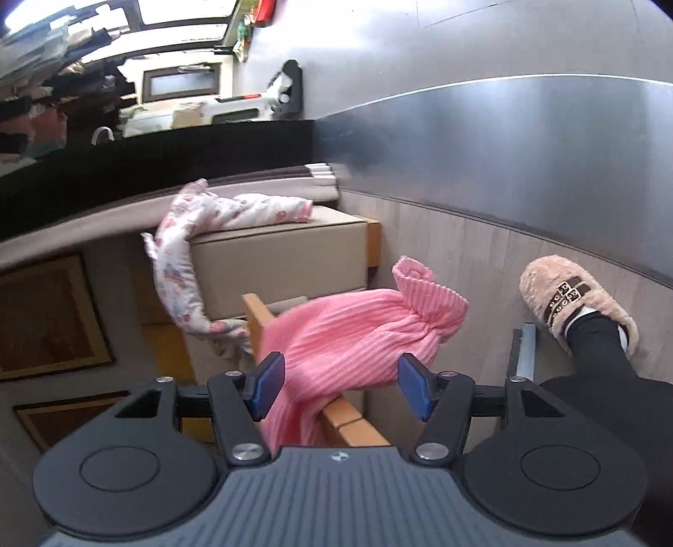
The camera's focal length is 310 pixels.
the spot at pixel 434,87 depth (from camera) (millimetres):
619
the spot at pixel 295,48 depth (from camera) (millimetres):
1339
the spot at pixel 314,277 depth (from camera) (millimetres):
882
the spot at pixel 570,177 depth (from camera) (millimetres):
386
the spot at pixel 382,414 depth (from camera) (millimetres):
1126
